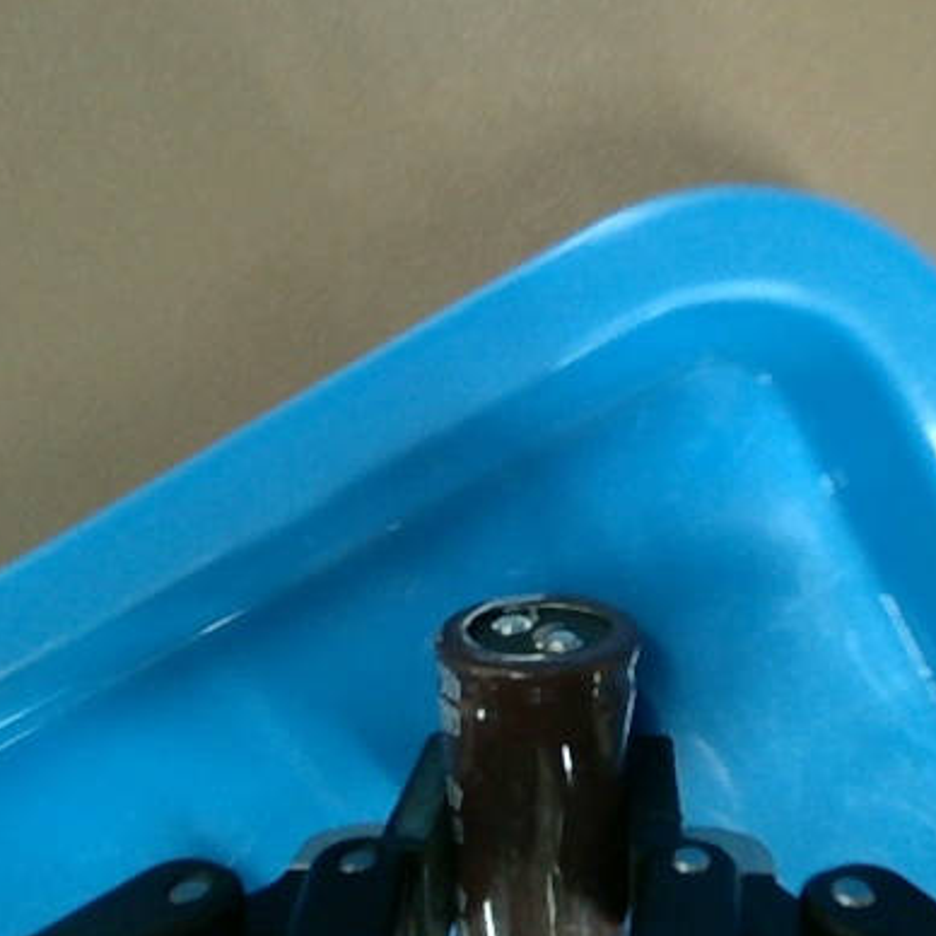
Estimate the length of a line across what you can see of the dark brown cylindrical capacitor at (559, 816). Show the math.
Real size ~ 2.4 cm
Edges: (454, 816), (623, 816)
Size in pixels = 623 - 454 = 169 px
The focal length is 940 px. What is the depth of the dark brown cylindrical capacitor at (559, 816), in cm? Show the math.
Depth = focal length * real size / size in pixels = 940 * 2.4 / 169 = 13.3 cm
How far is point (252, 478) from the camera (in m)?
0.121
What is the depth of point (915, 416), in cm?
11.8
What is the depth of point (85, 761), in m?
0.162
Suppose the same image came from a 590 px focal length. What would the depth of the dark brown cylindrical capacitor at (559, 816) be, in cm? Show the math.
Depth = focal length * real size / size in pixels = 590 * 2.4 / 169 = 8.4 cm
